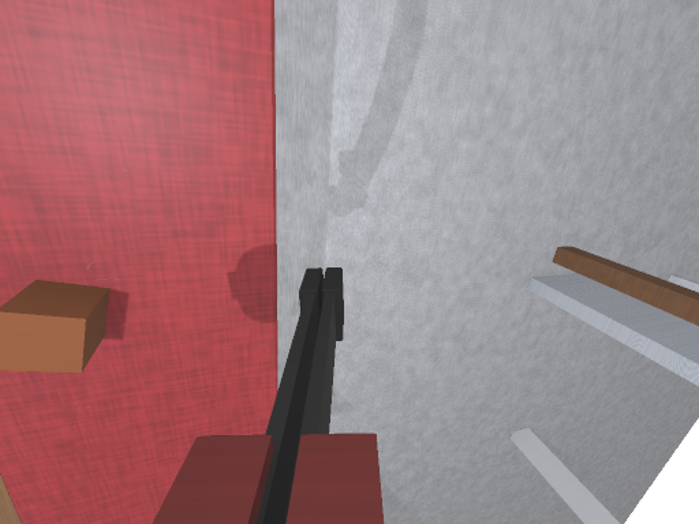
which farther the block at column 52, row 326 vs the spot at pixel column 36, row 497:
the spot at pixel column 36, row 497
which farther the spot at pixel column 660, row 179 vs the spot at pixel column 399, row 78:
the spot at pixel column 660, row 179
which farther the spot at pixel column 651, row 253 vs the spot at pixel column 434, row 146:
the spot at pixel column 651, row 253
